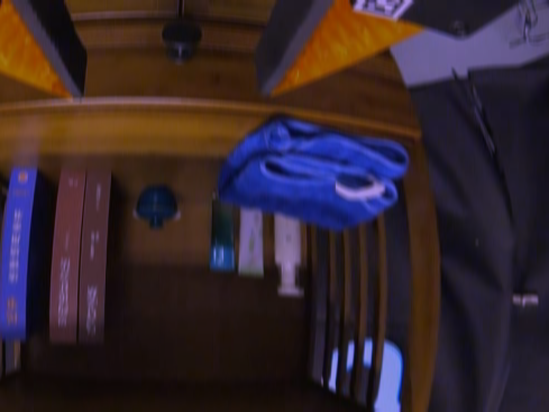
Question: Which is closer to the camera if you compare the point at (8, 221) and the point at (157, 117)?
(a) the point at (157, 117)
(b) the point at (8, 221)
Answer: a

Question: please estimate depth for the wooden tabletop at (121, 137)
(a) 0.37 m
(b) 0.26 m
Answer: a

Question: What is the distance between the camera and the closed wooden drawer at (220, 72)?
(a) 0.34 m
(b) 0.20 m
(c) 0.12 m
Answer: a

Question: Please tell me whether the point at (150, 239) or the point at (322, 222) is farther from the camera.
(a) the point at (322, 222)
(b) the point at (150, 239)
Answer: b

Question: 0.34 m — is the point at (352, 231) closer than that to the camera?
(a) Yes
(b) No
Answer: b

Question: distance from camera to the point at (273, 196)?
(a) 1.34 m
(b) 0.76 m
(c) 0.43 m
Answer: c

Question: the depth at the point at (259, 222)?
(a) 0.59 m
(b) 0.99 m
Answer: a

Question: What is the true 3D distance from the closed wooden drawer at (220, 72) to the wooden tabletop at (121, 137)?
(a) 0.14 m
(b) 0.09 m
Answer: a

